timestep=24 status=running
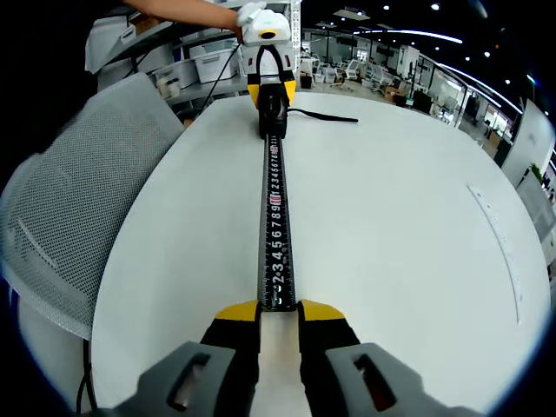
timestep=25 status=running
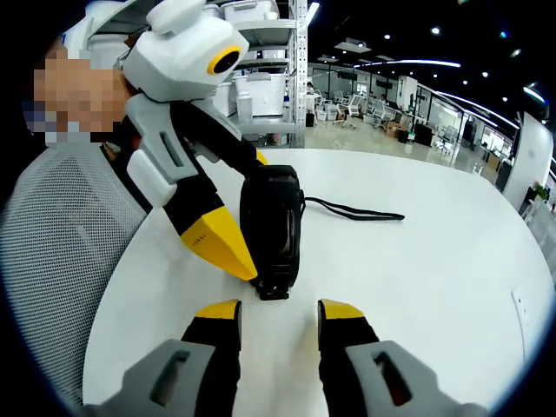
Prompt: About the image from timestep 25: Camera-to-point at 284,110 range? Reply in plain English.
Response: It's about 1061 millimetres away.

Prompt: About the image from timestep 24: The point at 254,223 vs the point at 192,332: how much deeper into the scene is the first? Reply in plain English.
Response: It's 66 millimetres farther away.

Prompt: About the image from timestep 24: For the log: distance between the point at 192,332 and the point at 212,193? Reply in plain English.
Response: The distance is about 151 millimetres.

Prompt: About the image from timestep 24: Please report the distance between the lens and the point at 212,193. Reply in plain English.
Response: 206 millimetres from the camera.

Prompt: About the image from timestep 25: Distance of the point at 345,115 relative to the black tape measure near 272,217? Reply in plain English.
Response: Approximately 4676 millimetres.

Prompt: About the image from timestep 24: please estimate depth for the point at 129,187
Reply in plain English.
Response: Estimated at 227 millimetres.

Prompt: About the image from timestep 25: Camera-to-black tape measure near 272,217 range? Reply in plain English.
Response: The camera is 121 millimetres from the black tape measure near 272,217.

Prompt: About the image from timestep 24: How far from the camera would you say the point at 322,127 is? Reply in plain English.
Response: Approximately 316 millimetres.

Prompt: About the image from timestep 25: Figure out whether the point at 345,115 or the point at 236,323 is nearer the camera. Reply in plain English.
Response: The point at 236,323, by the look of it.

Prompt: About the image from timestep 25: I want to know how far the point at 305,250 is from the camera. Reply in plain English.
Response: Depth: 186 millimetres.

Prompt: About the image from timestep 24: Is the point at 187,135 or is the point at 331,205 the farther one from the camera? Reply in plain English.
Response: The farther one is the point at 187,135.

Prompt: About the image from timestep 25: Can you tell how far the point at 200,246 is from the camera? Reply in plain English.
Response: 90 millimetres from the camera.

